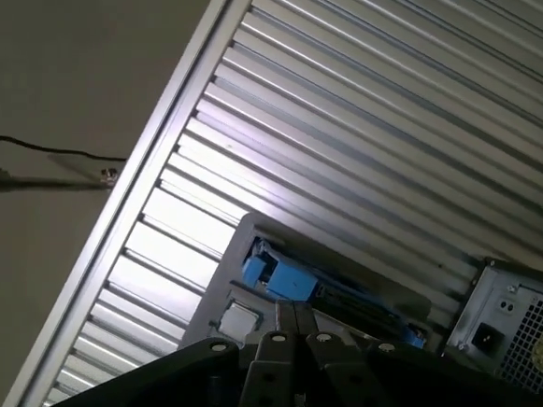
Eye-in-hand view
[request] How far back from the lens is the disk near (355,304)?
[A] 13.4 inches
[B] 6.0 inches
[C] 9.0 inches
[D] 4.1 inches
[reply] C
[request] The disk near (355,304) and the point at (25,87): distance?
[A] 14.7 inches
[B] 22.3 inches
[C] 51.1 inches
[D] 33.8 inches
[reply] C
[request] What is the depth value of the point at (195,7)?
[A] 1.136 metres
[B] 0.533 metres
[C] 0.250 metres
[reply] A
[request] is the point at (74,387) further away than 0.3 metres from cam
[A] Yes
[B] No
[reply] A
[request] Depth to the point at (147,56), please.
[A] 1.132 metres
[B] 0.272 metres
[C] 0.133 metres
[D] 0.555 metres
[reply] A
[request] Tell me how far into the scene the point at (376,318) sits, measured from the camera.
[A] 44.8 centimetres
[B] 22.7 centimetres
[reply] B
